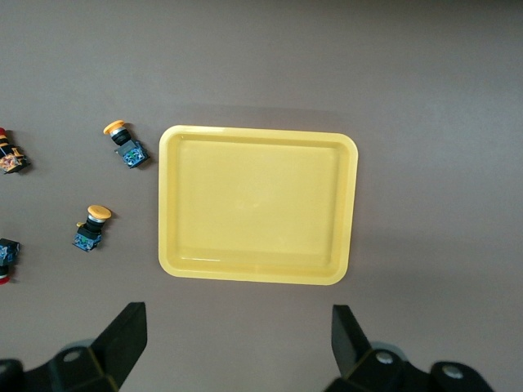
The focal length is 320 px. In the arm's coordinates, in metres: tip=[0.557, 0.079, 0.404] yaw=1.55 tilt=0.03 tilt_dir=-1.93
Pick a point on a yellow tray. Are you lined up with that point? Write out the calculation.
Yellow tray: pixel (257, 202)
Where the gripper would land: (262, 206)
Gap right in the image ≈ -0.009 m
Gap up in the image ≈ 0.008 m
Image right, in the arm's axes = (cos(yaw), sin(yaw)) = (cos(1.55), sin(1.55)) = (0.021, 1.000)
Image up, in the arm's axes = (-sin(yaw), cos(yaw)) = (-1.000, 0.021)
Move = gap right * image right + gap up * image up = -0.009 * (0.021, 1.000) + 0.008 * (-1.000, 0.021) = (-0.008, -0.009) m
New position = tip + move = (0.557, 0.079) + (-0.008, -0.009) = (0.549, 0.070) m
Distance to move = sqrt((-0.008)^2 + (-0.009)^2) = 0.012 m
Lined up (within 0.02 m)? 0.012 < 0.02, so yes
